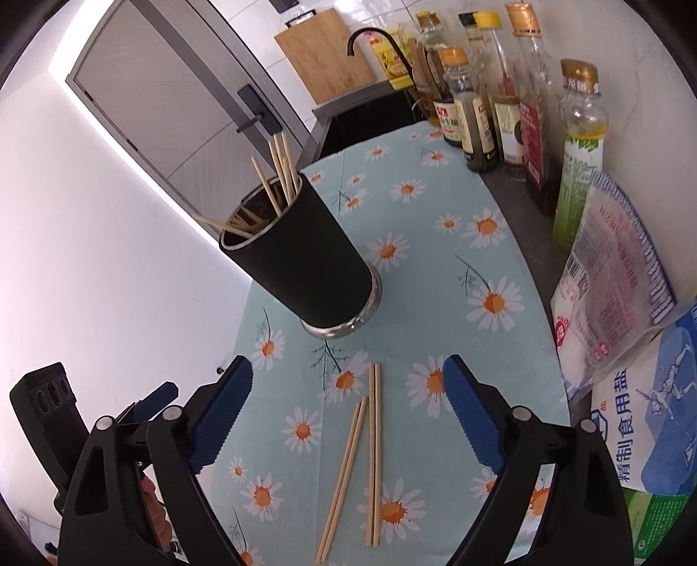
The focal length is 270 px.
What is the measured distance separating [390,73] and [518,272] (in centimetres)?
90.4

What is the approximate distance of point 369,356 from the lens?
0.282 metres

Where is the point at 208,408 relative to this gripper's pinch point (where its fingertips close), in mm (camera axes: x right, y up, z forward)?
(-47, -3, -55)

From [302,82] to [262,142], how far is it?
357 mm

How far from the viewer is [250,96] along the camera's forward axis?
2.834ft

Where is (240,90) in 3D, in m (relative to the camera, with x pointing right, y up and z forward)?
(-0.444, 0.843, 0.835)

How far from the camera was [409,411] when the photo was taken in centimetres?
22.9

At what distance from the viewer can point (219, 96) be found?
0.854m

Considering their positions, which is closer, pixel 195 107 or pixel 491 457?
pixel 491 457

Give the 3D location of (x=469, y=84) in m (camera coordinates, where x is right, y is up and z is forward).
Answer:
(0.165, 0.274, 0.250)

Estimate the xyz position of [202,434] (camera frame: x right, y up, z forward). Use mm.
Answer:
(-45, -46, 67)

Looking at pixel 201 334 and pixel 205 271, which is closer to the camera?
pixel 201 334

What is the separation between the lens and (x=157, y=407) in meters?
0.190

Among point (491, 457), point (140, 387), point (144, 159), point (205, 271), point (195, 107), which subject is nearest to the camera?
point (491, 457)

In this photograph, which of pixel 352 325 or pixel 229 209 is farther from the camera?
pixel 229 209

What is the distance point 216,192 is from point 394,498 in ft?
5.069

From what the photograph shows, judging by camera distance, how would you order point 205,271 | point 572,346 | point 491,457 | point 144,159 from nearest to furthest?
point 491,457, point 572,346, point 144,159, point 205,271

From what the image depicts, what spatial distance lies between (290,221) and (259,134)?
1.114 meters

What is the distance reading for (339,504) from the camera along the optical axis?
0.650ft

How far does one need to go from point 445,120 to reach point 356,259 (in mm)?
324

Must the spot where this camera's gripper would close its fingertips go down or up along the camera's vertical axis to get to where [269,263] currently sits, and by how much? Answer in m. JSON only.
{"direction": "up", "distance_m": 0.059}

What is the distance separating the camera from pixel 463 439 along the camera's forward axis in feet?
0.624

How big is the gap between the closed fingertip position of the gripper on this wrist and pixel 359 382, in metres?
0.154

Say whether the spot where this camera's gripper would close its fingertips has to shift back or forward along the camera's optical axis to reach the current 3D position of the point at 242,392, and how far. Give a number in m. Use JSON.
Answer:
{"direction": "back", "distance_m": 0.029}

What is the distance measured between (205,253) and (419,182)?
155.8 centimetres

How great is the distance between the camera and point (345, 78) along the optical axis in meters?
0.788

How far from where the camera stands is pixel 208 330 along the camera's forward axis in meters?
1.487
